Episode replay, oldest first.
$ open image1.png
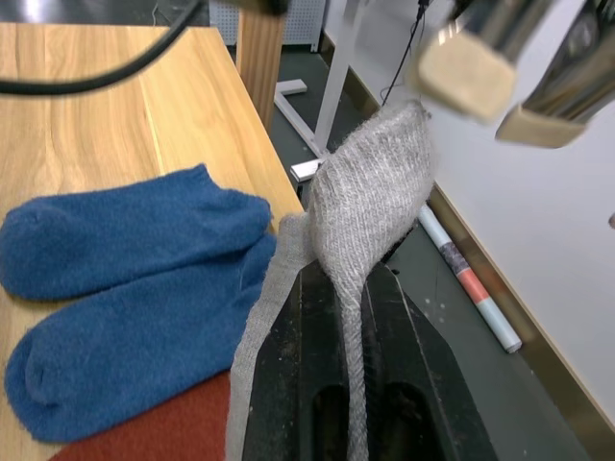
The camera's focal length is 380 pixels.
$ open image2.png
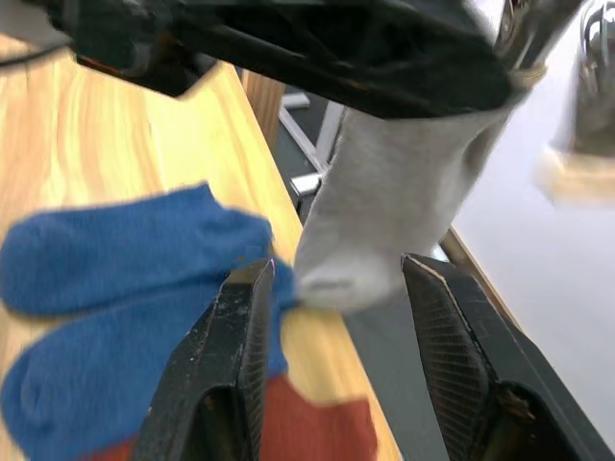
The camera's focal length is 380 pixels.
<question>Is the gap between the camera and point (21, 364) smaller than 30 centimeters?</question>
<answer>Yes</answer>
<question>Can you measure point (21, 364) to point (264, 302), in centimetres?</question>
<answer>18.1</answer>
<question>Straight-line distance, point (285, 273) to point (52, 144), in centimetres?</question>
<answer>22.0</answer>
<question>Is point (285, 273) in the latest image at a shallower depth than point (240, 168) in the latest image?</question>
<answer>Yes</answer>
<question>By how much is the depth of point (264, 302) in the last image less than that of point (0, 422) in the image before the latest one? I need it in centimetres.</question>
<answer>8.9</answer>
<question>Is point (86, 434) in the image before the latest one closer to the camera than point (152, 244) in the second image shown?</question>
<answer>Yes</answer>
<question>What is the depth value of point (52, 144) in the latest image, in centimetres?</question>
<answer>30.1</answer>
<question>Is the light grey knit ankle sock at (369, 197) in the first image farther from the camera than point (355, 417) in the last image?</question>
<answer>No</answer>
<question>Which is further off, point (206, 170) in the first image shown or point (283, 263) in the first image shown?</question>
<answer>point (206, 170) in the first image shown</answer>
